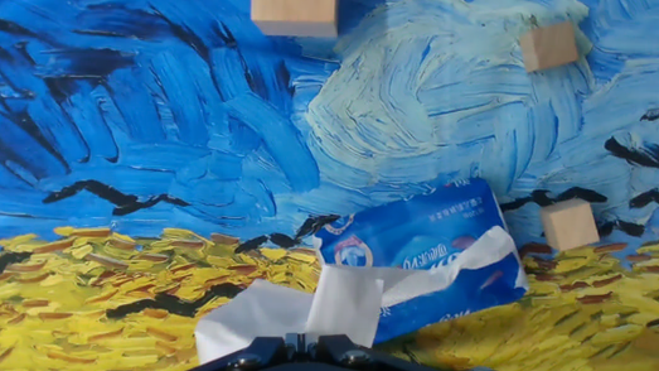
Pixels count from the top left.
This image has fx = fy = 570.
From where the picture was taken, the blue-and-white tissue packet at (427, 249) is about 42 centimetres away.
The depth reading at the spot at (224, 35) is 45 centimetres.
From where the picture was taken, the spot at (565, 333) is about 47 centimetres away.
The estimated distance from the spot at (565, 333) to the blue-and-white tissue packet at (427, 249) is 15 centimetres.
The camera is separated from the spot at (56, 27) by 46 centimetres.
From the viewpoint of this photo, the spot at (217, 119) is 46 centimetres away.
